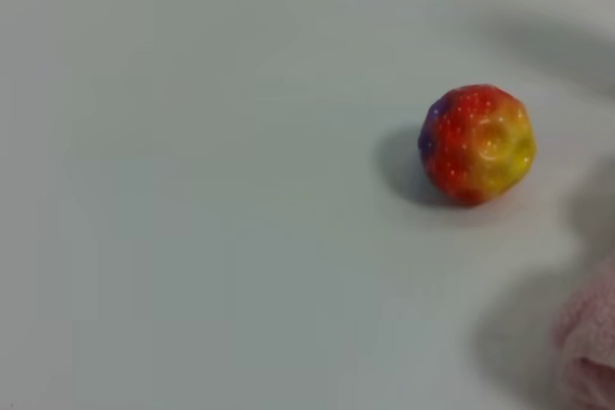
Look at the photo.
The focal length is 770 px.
<question>At a 10 cm opening, is the red-yellow dimpled ball at (477, 145) narrow enough for the gripper fingers? (Y/N)</question>
<answer>Y.</answer>
<question>To be centred horizontally in the shot, must the red-yellow dimpled ball at (477, 145) move to the right or to the left?</question>
<answer>Left.</answer>
